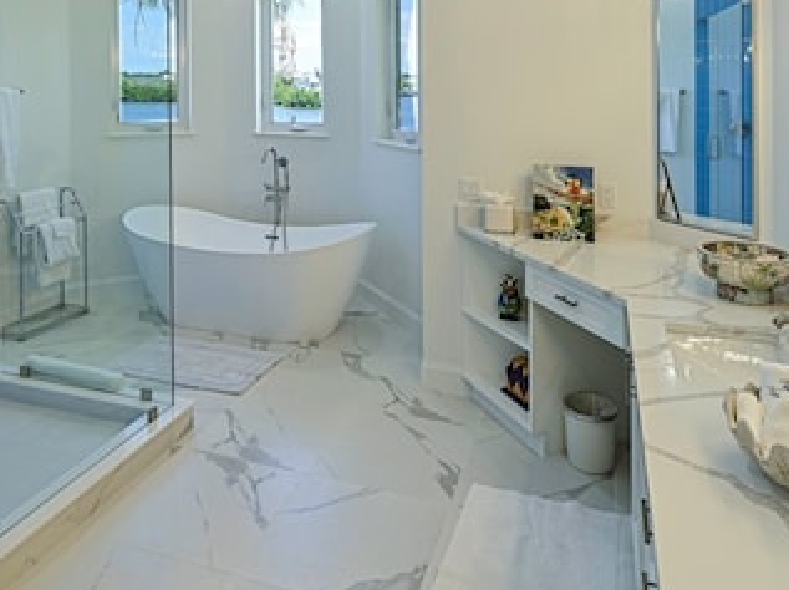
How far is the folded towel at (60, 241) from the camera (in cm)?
436.7
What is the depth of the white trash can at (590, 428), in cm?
297.9
